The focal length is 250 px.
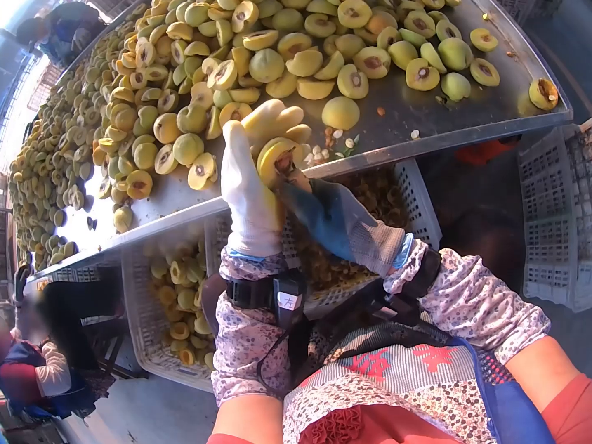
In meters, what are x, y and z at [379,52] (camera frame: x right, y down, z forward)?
(0.134, -0.281, 0.335)

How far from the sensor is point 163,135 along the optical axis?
42.0cm

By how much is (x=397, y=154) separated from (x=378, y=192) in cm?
32.7

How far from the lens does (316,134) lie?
15.42 inches

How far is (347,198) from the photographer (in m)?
0.264

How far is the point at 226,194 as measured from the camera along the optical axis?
245 millimetres

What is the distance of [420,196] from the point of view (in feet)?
1.525

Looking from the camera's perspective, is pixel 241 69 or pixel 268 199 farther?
pixel 241 69

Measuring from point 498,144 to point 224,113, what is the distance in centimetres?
64.8

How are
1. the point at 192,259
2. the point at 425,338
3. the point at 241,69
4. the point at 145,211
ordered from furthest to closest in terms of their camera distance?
the point at 192,259, the point at 145,211, the point at 241,69, the point at 425,338

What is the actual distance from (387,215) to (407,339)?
363 millimetres

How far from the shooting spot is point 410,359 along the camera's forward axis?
0.215 meters

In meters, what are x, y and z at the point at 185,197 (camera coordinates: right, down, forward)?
(-0.207, -0.044, 0.441)

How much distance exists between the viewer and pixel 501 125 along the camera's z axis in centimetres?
26.0

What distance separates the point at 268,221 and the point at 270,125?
0.101m

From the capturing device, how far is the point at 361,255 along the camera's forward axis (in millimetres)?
254

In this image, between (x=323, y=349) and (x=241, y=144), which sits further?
(x=323, y=349)

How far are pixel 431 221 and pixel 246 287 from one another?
370 millimetres

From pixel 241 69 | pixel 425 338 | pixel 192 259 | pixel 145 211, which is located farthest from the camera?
pixel 192 259

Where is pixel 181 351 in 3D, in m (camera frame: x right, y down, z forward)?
(-0.347, 0.387, 0.634)

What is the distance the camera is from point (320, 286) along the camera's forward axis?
26.99 inches

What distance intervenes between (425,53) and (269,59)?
264 millimetres

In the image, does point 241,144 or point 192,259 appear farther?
point 192,259
